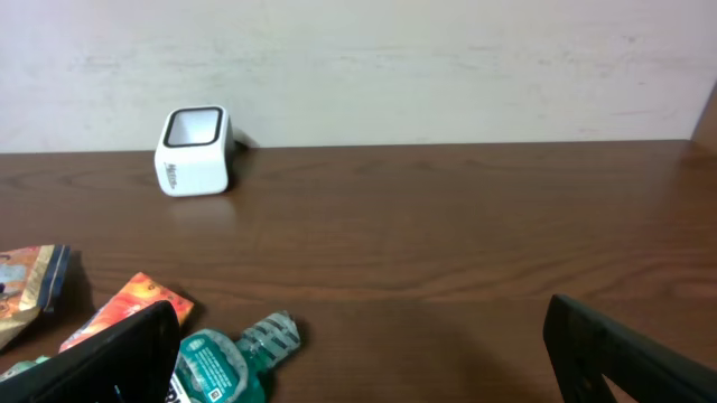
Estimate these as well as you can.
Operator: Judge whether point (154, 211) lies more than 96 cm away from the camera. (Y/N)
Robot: N.
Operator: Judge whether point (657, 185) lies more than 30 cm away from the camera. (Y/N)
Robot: Y.
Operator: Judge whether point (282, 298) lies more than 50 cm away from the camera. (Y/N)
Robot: N.
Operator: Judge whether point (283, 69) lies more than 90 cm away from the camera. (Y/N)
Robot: N.
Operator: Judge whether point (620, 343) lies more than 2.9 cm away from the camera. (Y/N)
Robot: Y.
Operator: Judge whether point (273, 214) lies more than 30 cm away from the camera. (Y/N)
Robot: Y.
